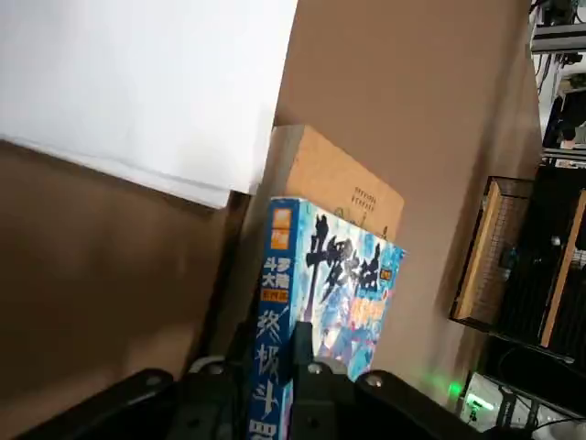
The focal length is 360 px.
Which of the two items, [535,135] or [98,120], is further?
[535,135]

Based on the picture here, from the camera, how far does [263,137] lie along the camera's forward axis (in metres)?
0.171

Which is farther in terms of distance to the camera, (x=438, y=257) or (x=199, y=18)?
(x=438, y=257)

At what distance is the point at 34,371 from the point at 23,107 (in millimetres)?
85

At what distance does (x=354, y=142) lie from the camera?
251 millimetres

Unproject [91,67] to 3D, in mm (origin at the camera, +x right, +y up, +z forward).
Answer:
(-63, 49, 109)

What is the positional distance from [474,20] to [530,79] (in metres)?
0.586

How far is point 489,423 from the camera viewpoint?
117.6 centimetres

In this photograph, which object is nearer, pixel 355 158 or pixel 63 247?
pixel 63 247

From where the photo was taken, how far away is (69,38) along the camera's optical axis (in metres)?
0.103

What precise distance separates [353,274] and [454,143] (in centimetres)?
32.6

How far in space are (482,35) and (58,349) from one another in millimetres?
547

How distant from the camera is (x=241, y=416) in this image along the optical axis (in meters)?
0.123

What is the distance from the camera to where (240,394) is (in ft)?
0.385

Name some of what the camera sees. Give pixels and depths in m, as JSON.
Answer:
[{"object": "tan-brown book", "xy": [344, 182], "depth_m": 0.214}]

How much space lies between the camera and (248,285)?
0.570ft

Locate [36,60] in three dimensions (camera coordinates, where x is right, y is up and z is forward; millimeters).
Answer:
(-72, 46, 99)

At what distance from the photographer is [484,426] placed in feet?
3.863
